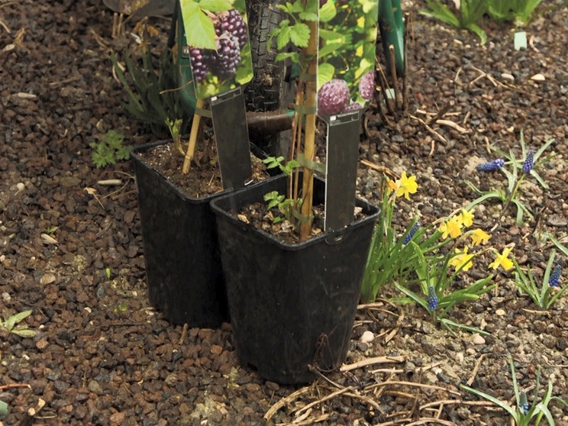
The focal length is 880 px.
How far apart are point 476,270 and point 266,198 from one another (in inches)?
35.0

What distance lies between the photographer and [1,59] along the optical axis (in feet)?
10.7

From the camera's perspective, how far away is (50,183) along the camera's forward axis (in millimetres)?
2854

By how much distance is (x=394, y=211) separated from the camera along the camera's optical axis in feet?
9.35

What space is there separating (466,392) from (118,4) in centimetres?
191

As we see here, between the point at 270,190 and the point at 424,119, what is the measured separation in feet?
4.08

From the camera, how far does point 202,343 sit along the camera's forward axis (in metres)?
2.36

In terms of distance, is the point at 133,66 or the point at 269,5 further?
the point at 133,66

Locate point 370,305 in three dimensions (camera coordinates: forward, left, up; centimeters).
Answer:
(249, -25, -26)

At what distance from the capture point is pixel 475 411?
2.22m

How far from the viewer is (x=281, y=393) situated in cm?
224

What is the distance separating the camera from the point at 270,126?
2.47 metres

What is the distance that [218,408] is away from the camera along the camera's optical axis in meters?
2.19

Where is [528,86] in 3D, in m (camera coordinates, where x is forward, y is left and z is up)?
(3.53, -0.99, 0.51)

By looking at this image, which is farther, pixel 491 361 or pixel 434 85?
pixel 434 85

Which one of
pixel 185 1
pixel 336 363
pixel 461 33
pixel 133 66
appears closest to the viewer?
pixel 185 1

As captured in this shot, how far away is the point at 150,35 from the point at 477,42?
1392mm

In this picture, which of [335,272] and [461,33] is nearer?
[335,272]

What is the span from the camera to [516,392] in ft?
7.18

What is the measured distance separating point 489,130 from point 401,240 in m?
1.04

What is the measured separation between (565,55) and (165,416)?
248 centimetres

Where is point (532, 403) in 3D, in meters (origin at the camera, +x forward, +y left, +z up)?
(2.22, -0.63, -0.49)

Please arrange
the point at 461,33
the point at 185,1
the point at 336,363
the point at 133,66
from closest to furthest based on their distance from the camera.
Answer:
the point at 185,1, the point at 336,363, the point at 133,66, the point at 461,33
